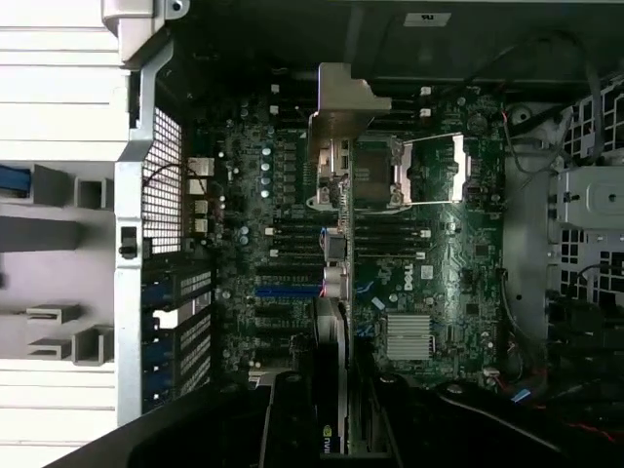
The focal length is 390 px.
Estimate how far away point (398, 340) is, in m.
0.375
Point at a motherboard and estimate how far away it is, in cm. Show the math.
Pixel: (421, 185)
Edges: (196, 237), (501, 237)
Apparent size = 501 - 196 = 305 px
Actual size ≈ 29.9 cm
Distance = focal length * actual size / apparent size = 390 * 29.9 / 305 = 38.2 cm
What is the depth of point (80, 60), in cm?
40.5
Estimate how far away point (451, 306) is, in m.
0.378
